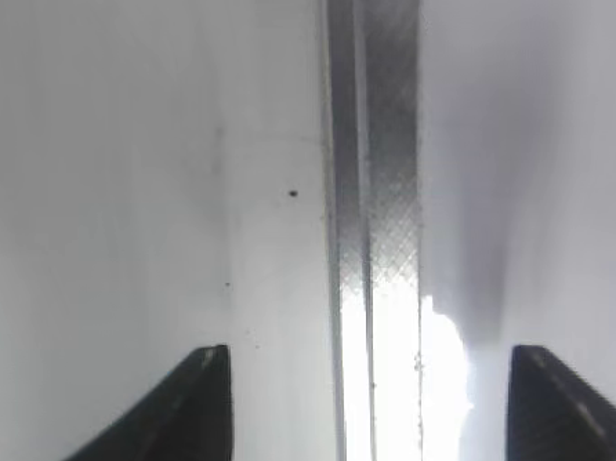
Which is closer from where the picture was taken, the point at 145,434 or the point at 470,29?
the point at 145,434

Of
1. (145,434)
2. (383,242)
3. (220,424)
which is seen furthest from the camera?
(383,242)

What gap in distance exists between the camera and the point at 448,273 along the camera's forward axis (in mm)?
143

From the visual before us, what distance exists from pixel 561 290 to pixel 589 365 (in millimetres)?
19

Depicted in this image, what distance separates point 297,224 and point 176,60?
0.041 meters

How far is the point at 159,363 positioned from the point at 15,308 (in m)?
0.033

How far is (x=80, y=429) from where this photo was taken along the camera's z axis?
0.159 metres

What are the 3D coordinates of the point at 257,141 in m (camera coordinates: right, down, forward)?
(-0.010, -0.018, 0.138)

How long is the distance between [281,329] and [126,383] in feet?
0.122

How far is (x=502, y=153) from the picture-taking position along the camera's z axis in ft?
0.443

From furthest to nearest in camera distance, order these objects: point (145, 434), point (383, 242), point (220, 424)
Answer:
point (383, 242)
point (220, 424)
point (145, 434)

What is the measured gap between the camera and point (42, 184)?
0.143 metres

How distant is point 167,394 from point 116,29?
7.3 centimetres

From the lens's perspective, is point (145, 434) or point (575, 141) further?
point (575, 141)

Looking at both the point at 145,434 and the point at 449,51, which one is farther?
the point at 449,51

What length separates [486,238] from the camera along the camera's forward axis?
0.140 m

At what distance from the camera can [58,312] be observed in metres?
0.151

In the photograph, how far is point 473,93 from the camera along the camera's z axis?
0.132 metres

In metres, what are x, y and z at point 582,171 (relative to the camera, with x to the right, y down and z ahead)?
(0.056, -0.012, 0.135)

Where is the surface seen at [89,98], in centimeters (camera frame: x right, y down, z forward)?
(-4.3, -2.6, 13.8)

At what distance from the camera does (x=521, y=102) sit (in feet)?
0.433

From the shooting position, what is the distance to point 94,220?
14.5cm
